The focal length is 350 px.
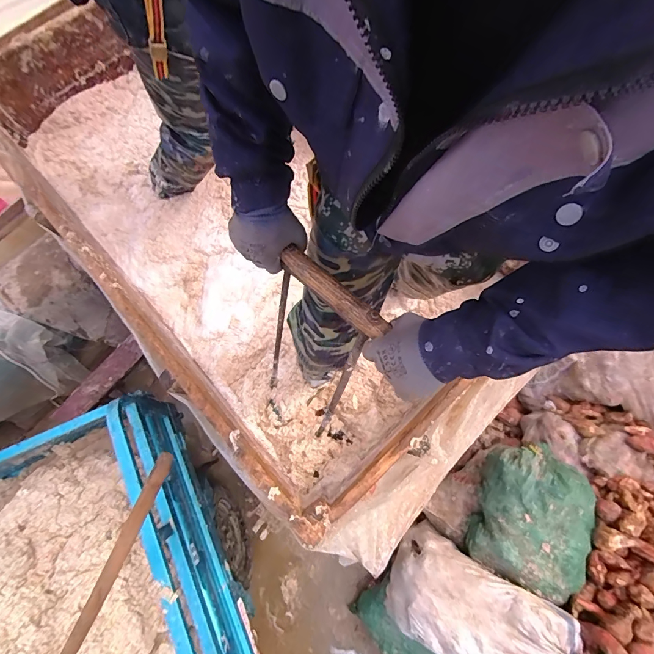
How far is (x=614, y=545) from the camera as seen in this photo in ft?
4.716

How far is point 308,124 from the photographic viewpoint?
273mm

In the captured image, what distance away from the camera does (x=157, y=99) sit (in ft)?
2.693

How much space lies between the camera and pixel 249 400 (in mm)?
1051

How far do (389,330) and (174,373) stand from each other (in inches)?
24.44

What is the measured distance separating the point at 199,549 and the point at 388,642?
1105 millimetres

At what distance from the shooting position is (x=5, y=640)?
977 mm

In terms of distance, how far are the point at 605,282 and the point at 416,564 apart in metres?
1.694

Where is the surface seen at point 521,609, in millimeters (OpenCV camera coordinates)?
(746, 1090, 1356)

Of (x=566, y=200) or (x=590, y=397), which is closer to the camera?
(x=566, y=200)

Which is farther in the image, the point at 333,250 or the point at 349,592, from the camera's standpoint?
the point at 349,592

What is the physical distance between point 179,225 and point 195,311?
0.339 metres

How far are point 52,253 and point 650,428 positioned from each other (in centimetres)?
293.2

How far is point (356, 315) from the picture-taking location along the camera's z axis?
18.97 inches

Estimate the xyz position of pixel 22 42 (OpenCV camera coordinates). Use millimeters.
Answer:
(-1014, -943, 1160)

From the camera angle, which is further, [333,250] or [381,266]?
[381,266]

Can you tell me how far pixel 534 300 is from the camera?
1.127 ft

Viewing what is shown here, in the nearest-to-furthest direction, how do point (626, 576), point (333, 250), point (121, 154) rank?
point (333, 250)
point (121, 154)
point (626, 576)

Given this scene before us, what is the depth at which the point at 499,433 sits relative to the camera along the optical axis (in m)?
2.076

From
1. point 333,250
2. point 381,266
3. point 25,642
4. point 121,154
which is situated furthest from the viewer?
point 121,154

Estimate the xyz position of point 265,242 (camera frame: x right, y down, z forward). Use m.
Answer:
(-0.086, -0.117, 0.490)

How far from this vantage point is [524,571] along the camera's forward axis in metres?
1.414

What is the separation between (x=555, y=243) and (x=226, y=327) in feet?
3.225
